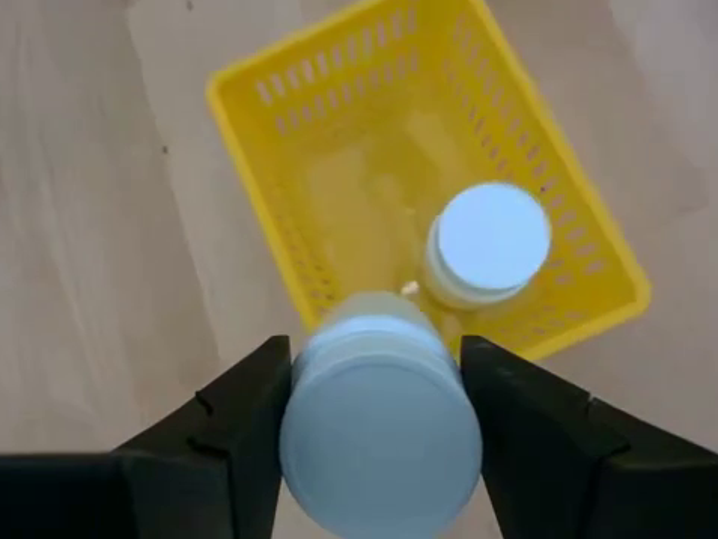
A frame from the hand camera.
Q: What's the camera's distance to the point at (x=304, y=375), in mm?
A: 84 mm
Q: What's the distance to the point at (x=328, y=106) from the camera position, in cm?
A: 23.0 cm
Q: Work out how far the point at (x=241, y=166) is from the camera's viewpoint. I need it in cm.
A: 18.6 cm
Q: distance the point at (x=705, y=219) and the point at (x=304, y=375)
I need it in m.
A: 0.219 m
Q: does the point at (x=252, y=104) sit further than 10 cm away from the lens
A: yep
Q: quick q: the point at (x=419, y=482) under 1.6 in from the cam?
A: nope
